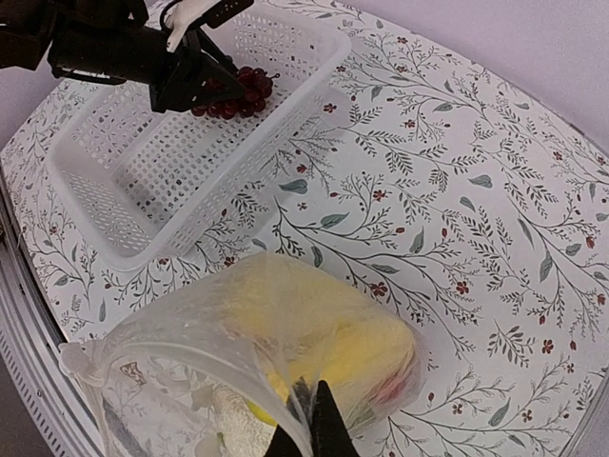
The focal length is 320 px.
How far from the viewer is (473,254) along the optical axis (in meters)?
0.320

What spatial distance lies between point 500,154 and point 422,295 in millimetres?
213

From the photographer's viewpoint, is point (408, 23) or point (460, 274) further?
point (408, 23)

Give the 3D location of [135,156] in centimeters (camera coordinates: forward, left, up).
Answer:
(42.1, 24.8, 10.2)

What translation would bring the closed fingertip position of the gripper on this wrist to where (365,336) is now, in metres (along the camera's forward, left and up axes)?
(0.118, -0.040, -0.023)

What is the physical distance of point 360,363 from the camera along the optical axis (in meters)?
0.197

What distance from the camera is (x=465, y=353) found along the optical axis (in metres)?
0.285

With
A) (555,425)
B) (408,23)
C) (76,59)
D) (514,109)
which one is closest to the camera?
(76,59)

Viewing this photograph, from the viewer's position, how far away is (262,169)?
1.273ft

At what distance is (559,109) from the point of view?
1.237ft

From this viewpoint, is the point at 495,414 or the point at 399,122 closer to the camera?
the point at 495,414

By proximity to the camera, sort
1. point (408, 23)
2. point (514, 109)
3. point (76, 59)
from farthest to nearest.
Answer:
point (408, 23) > point (514, 109) > point (76, 59)

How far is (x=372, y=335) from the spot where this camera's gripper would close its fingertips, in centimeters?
12.9

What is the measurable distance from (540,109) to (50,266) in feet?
2.539

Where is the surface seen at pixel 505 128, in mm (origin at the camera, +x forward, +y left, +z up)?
(372, -273, 134)

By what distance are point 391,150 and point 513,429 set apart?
35.1 centimetres

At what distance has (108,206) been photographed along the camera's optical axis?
0.347 metres

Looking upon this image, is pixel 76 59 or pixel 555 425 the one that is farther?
pixel 555 425

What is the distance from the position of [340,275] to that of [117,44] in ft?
1.016

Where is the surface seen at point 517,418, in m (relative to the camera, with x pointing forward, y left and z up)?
(0.249, -0.222, -0.202)

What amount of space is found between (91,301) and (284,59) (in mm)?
413

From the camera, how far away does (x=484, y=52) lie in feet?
1.348

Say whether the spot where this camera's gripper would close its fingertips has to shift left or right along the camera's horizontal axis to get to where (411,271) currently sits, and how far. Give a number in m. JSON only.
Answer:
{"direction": "right", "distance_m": 0.108}

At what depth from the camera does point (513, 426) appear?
247 mm

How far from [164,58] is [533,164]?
447 millimetres

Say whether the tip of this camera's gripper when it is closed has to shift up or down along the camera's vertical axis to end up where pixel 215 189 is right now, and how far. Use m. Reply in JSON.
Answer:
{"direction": "up", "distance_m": 0.084}

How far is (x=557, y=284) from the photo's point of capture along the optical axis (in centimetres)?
29.2
